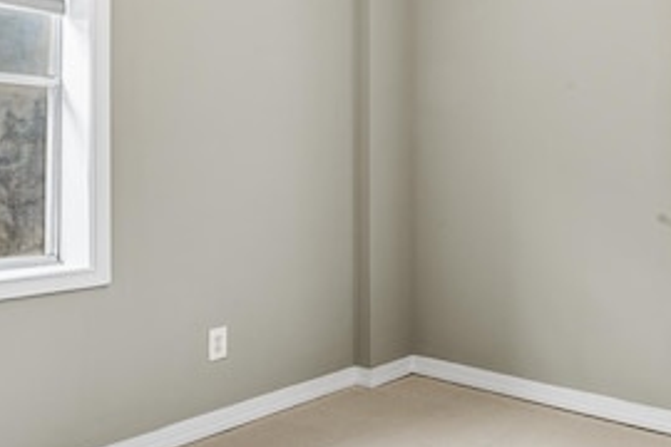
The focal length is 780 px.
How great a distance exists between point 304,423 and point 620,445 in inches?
52.6

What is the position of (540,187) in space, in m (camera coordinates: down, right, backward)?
(-0.16, 0.95, -3.52)

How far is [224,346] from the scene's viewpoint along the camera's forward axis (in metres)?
3.52

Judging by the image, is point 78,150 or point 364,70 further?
point 364,70

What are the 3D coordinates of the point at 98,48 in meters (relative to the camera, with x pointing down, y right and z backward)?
(-0.65, -0.84, -3.03)

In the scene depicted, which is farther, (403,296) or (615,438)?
(403,296)

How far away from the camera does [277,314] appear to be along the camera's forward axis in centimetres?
370

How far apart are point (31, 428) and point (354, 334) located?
60.9 inches

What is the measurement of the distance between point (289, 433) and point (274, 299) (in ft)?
1.93

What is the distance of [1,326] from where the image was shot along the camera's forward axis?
288 cm

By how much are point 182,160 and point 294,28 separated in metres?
0.83

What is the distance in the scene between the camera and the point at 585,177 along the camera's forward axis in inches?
132

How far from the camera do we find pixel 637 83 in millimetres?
3111

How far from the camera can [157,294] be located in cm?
329

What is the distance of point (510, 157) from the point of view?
364 cm

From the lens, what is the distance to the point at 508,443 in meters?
3.16

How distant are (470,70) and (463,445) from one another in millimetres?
1754

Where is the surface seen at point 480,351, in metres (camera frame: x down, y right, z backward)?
(0.63, 0.73, -3.86)

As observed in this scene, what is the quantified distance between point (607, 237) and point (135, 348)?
77.1 inches

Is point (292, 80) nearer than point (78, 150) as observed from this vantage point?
No

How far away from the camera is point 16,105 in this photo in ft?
9.99
